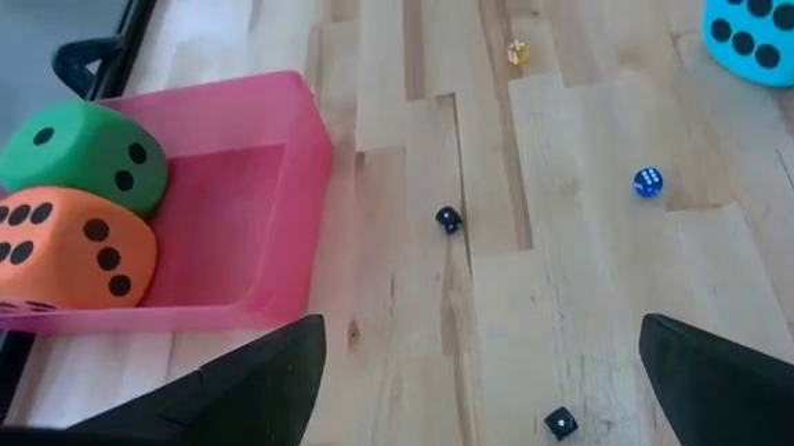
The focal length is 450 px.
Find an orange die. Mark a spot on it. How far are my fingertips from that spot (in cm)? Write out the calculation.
Where the fingertips would meet: pixel (487, 331), depth ≈ 11.0 cm
Orange die: pixel (78, 246), depth ≈ 29.9 cm
Forward = object depth - fingertip depth = 29.9 - 11.0 = 18.9 cm
Right of the fingertips ≈ -25.8 cm
Down from the fingertips ≈ -2.3 cm
Distance = √(forward² + right² + down²) = √(18.9² + (-25.8)² + (-2.3)²) = 32.1 cm
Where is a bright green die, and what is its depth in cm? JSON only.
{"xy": [80, 147], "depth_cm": 32.6}
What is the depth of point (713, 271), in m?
0.27
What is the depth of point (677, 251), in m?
0.28
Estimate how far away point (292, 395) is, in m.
0.09
